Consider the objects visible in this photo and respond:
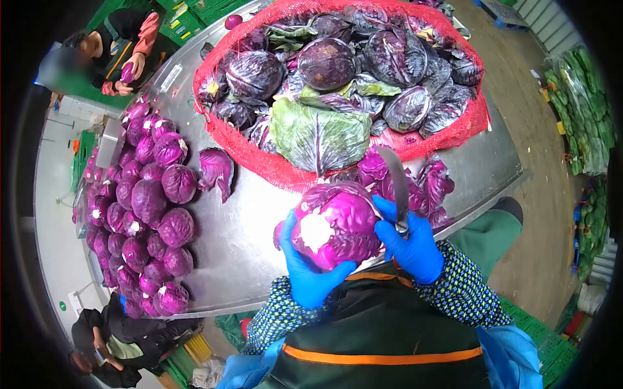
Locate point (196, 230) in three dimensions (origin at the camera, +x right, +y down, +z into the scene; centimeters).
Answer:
(-40.0, 12.5, 55.2)

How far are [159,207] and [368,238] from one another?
0.531 metres

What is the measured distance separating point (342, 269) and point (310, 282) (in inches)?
2.05

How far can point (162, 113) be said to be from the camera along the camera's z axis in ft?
1.989

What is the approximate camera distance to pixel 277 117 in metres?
0.361

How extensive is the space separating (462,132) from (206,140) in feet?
2.322

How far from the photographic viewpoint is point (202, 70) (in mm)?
331

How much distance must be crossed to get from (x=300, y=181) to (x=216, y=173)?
28.8cm

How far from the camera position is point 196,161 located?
0.553 meters

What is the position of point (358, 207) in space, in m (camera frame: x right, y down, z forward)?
(0.045, 0.018, 0.225)

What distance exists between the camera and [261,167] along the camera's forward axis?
0.433 meters

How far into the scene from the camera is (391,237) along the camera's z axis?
217 mm

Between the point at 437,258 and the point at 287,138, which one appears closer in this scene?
the point at 437,258

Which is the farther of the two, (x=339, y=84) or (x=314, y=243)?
(x=339, y=84)

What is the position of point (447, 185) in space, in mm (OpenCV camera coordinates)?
(319, -18, 423)

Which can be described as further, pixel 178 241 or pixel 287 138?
pixel 178 241

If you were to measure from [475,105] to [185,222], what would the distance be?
83.2 cm

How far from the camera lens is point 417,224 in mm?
220

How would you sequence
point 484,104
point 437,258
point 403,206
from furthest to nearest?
point 484,104
point 437,258
point 403,206

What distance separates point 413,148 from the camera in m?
0.380

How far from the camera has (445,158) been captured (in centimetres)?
45.2

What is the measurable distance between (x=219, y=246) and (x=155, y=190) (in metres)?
0.258

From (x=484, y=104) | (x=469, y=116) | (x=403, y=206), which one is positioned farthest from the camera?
(x=484, y=104)
